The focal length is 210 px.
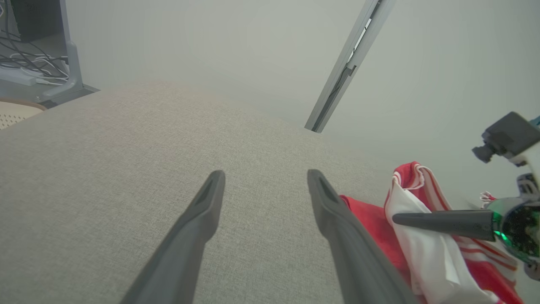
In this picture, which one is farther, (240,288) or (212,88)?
(212,88)

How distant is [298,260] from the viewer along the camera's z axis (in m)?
0.209

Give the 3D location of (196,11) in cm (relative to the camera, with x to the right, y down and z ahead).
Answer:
(-22.0, -41.5, 63.3)

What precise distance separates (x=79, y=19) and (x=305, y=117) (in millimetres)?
886

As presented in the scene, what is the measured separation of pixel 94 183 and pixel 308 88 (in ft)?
2.030

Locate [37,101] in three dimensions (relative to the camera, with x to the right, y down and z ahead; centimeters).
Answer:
(-90.4, -17.7, 77.2)

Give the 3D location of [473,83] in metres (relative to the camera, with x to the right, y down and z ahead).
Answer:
(0.615, -0.189, 0.597)

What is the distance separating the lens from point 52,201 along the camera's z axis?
18.5cm

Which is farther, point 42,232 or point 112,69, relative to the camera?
point 112,69

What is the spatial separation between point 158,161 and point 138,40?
2.239 ft

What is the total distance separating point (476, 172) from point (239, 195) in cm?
94.5

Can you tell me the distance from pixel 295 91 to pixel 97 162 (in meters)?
0.590

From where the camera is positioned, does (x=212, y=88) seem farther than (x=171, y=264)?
Yes

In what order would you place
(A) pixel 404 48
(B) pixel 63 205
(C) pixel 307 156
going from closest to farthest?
(B) pixel 63 205, (C) pixel 307 156, (A) pixel 404 48

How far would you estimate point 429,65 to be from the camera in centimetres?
59.9

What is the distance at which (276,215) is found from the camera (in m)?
0.244

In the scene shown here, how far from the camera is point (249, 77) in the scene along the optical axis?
711 millimetres

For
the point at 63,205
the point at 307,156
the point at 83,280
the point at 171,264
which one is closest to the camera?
the point at 171,264

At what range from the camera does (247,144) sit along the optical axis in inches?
13.36

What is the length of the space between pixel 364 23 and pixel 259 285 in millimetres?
664

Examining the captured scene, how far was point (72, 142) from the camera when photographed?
24.3 centimetres

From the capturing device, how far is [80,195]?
19.8cm

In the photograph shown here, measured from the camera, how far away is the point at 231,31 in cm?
64.4
